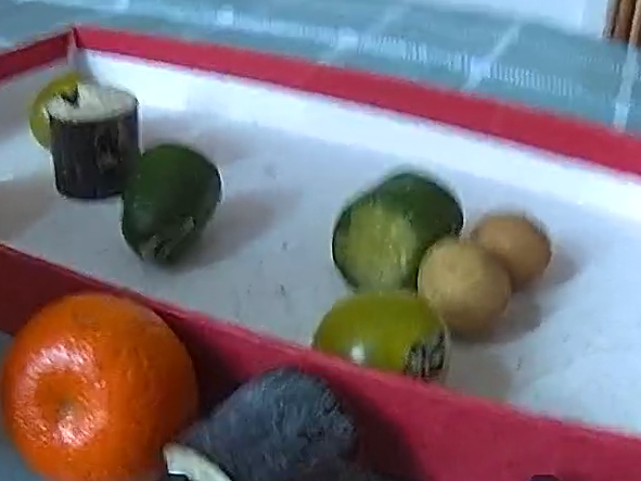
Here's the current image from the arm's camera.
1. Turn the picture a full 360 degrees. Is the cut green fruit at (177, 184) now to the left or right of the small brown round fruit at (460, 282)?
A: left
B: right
A
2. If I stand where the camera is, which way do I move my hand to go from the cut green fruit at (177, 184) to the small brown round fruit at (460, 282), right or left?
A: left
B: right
B
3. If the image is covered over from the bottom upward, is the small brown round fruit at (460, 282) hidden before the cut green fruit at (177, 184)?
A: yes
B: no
A
